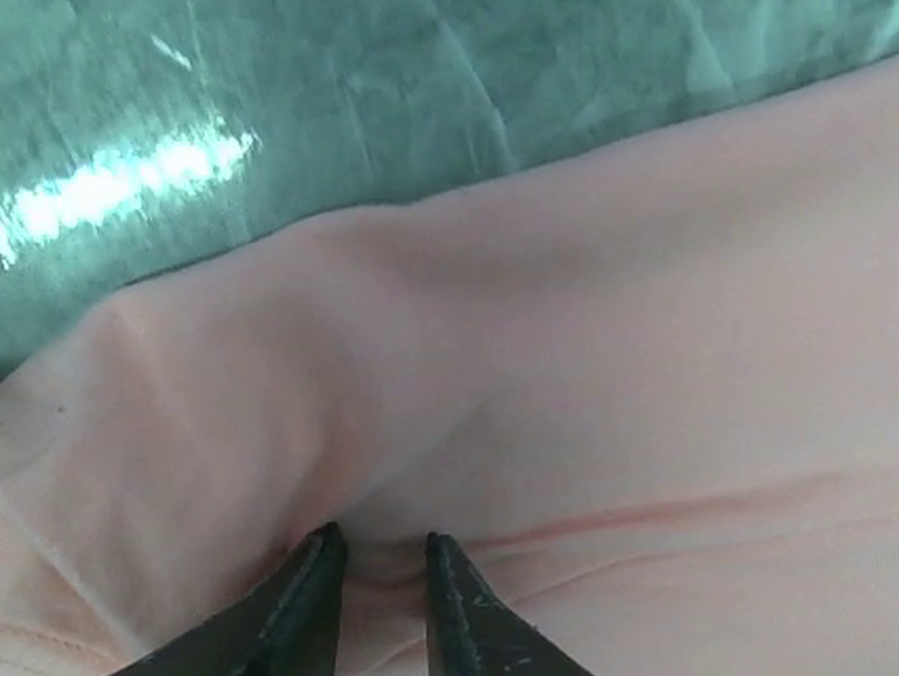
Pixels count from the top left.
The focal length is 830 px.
> How far away from the viewer does the pink cloth at (x=733, y=381) sit?
1: 5.8in
2: 11.4in
1
> Which side of the fingers is the pink cloth at (x=733, y=381) on, and how far over?
1: left by 2.5in
2: right by 2.5in
2
